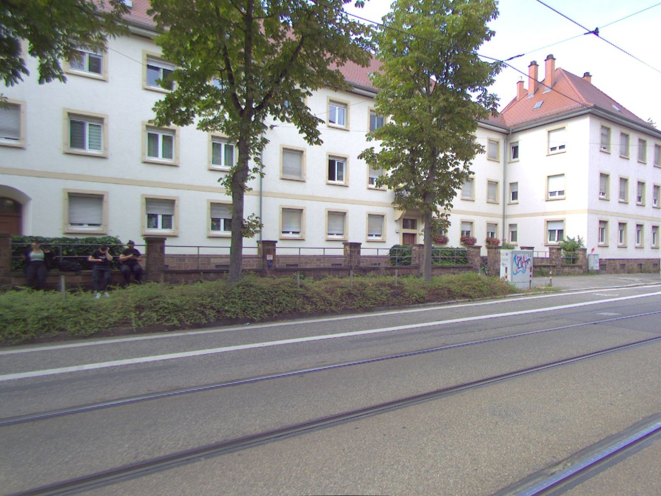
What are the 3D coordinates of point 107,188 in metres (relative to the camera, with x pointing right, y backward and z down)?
(-9.12, -17.18, -2.33)

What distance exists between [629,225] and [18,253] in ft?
114

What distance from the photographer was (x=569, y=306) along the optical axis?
10524 millimetres

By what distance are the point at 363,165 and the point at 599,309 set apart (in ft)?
51.6

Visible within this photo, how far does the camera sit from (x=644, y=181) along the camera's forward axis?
29.7m

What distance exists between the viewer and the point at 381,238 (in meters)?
24.4

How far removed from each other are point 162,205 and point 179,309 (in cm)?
1144

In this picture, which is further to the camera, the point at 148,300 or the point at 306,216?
the point at 306,216

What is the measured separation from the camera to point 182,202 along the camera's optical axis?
61.3ft

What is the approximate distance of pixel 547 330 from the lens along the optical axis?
7495 millimetres

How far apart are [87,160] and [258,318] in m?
12.4

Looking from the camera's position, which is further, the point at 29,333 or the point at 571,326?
the point at 571,326

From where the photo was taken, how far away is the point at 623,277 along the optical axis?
850 inches

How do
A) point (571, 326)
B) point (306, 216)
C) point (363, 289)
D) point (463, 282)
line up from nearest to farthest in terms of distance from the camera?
1. point (571, 326)
2. point (363, 289)
3. point (463, 282)
4. point (306, 216)

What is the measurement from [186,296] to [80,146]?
1183 cm

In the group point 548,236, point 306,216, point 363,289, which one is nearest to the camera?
point 363,289

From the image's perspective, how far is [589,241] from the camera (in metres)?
25.7

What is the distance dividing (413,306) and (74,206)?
14.1 meters

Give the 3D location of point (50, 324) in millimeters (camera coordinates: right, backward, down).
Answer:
(-4784, -7184, 1256)

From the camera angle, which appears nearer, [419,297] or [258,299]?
[258,299]

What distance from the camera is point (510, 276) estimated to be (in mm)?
15428

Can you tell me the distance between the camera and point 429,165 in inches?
504

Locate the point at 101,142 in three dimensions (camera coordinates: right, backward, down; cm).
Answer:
(-930, -1705, -412)
